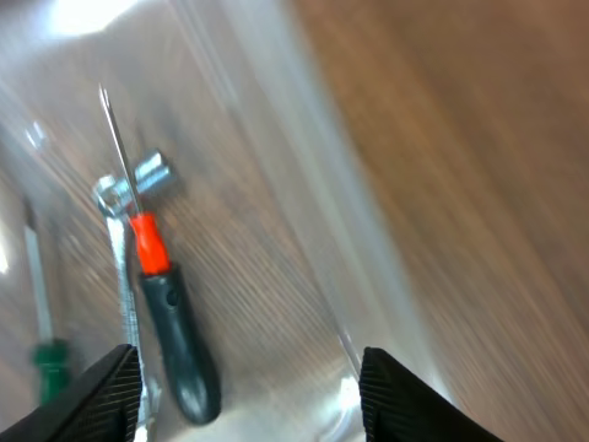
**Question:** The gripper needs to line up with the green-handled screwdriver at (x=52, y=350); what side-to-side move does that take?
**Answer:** 9.3 cm to the left

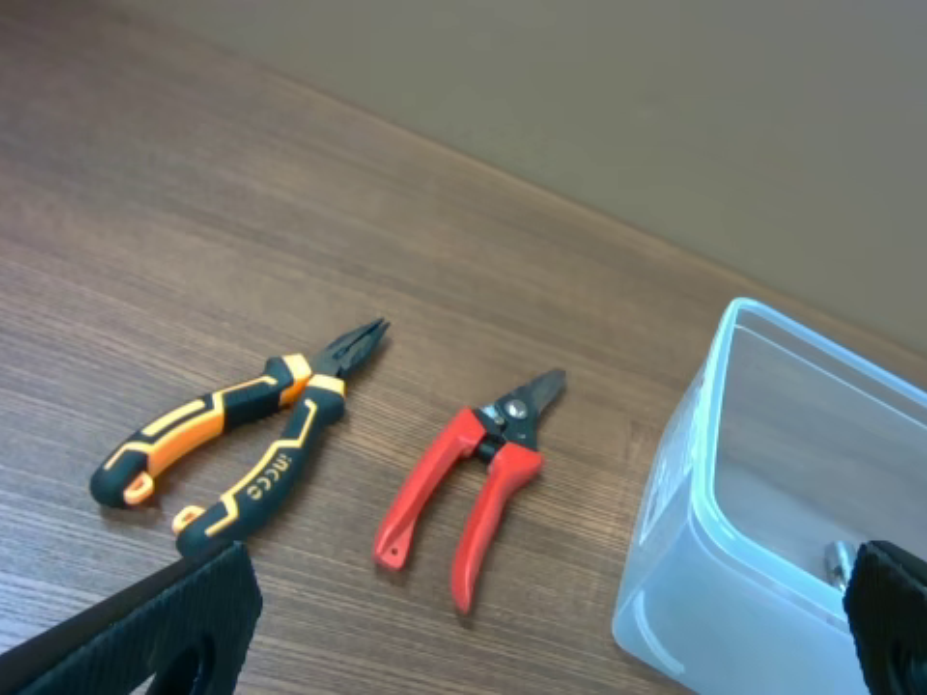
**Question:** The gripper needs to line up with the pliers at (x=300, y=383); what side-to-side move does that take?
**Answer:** 11.9 cm to the left

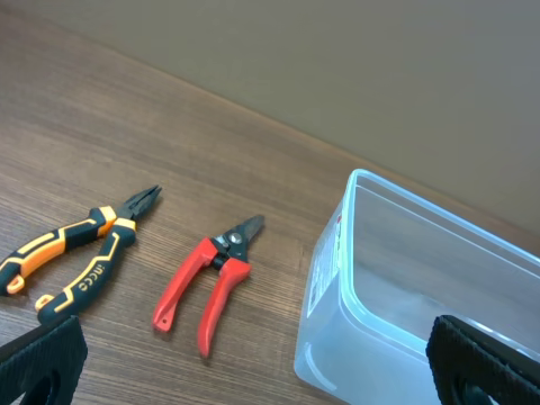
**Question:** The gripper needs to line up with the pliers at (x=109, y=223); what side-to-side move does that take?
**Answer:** 11.9 cm to the left

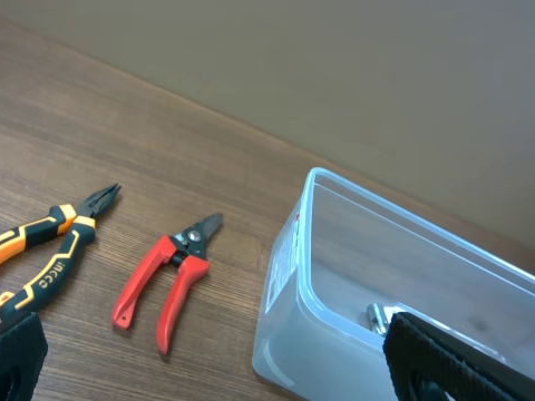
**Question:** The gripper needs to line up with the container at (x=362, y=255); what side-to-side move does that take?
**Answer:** 14.7 cm to the right

